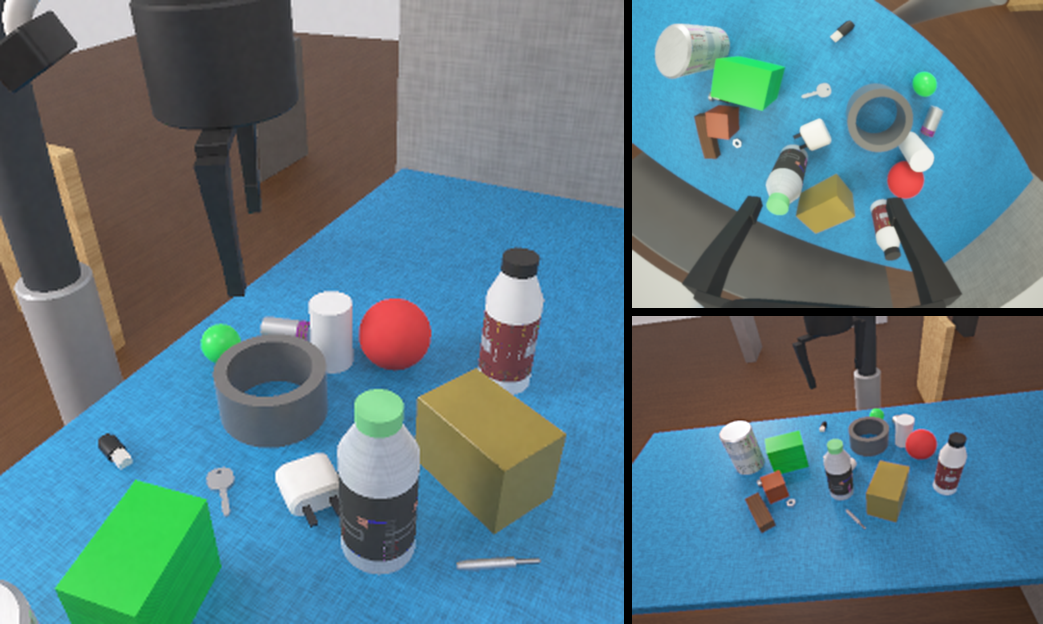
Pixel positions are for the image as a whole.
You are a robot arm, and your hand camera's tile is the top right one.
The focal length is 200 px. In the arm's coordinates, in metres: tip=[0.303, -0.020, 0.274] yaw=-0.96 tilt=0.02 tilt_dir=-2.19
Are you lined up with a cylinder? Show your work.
Cylinder: at (916, 152)
Where the gripper would land: (829, 115)
Error right in the image ≈ 0.132 m
Error up in the image ≈ -0.034 m
Image right, in the arm's axes = (cos(yaw), sin(yaw)) = (cos(-0.96), sin(-0.96)) = (0.574, -0.819)
Image up, in the arm's axes = (-sin(yaw), cos(yaw)) = (0.819, 0.574)
Move = error right × image right + error up × image up = 0.132 × (0.574, -0.819) + (-0.034) × (0.819, 0.574) = (0.048, -0.128) m
Goal = tip + move = (0.303, -0.020) + (0.048, -0.128) = (0.351, -0.148) m
Distance to move = √(0.048² + (-0.128)²) = 0.137 m
Lined up (within 0.02 m)? 0.137 ≥ 0.02, so no
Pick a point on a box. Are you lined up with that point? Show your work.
Box: at (825, 204)
Where the gripper would land: (829, 115)
Error right in the image ≈ -0.006 m
Error up in the image ≈ -0.135 m
Image right, in the arm's axes = (cos(yaw), sin(yaw)) = (cos(-0.96), sin(-0.96)) = (0.574, -0.819)
Image up, in the arm's axes = (-sin(yaw), cos(yaw)) = (0.819, 0.574)
Move = error right × image right + error up × image up = -0.006 × (0.574, -0.819) + (-0.135) × (0.819, 0.574) = (-0.114, -0.073) m
Goal = tip + move = (0.303, -0.020) + (-0.114, -0.073) = (0.189, -0.093) m
Distance to move = √((-0.114)² + (-0.073)²) = 0.135 m
Lined up (within 0.02 m)? 0.135 ≥ 0.02, so no
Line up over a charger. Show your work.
Charger: at (813, 135)
Where the gripper would land: (829, 115)
Error right in the image ≈ -0.025 m
Error up in the image ≈ -0.025 m
Image right, in the arm's axes = (cos(yaw), sin(yaw)) = (cos(-0.96), sin(-0.96)) = (0.574, -0.819)
Image up, in the arm's axes = (-sin(yaw), cos(yaw)) = (0.819, 0.574)
Move = error right × image right + error up × image up = -0.025 × (0.574, -0.819) + (-0.025) × (0.819, 0.574) = (-0.035, 0.006) m
Goal = tip + move = (0.303, -0.020) + (-0.035, 0.006) = (0.268, -0.014) m
Distance to move = √((-0.035)² + 0.006²) = 0.036 m
Lined up already (within 0.02 m)? 0.036 ≥ 0.02, so no
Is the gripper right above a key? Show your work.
Key: at (820, 90)
Where the gripper would land: (829, 115)
Error right in the image ≈ -0.014 m
Error up in the image ≈ 0.043 m
Image right, in the arm's axes = (cos(yaw), sin(yaw)) = (cos(-0.96), sin(-0.96)) = (0.574, -0.819)
Image up, in the arm's axes = (-sin(yaw), cos(yaw)) = (0.819, 0.574)
Move = error right × image right + error up × image up = -0.014 × (0.574, -0.819) + 0.043 × (0.819, 0.574) = (0.027, 0.036) m
Goal = tip + move = (0.303, -0.020) + (0.027, 0.036) = (0.330, 0.016) m
Distance to move = √(0.027² + 0.036²) = 0.045 m
Lined up (within 0.02 m)? 0.045 ≥ 0.02, so no
